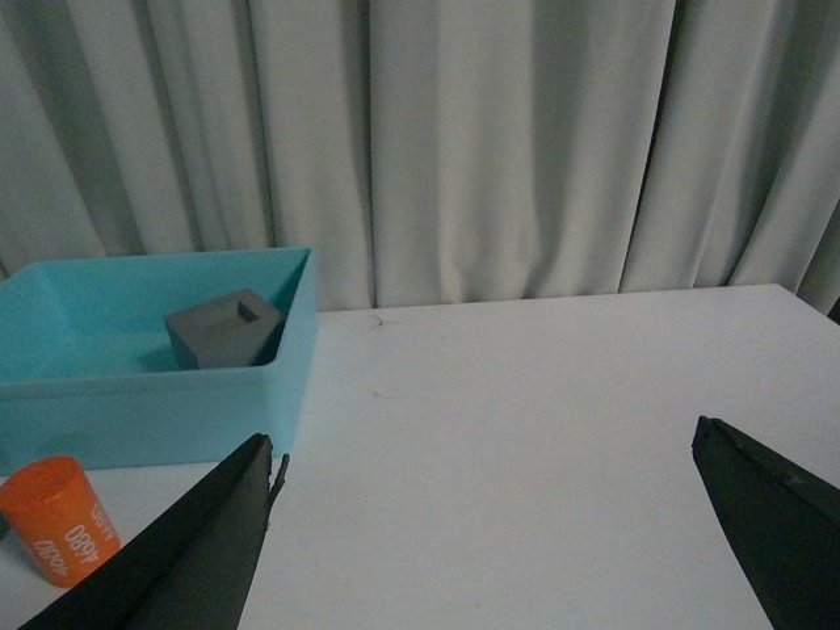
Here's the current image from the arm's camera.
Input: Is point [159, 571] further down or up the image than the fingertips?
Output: down
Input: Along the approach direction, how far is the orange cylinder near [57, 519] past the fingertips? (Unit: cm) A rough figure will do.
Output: roughly 14 cm
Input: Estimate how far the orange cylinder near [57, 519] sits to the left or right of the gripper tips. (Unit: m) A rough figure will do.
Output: left: 0.23 m
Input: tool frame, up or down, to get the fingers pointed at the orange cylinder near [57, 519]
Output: down
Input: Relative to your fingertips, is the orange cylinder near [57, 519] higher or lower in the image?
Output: lower
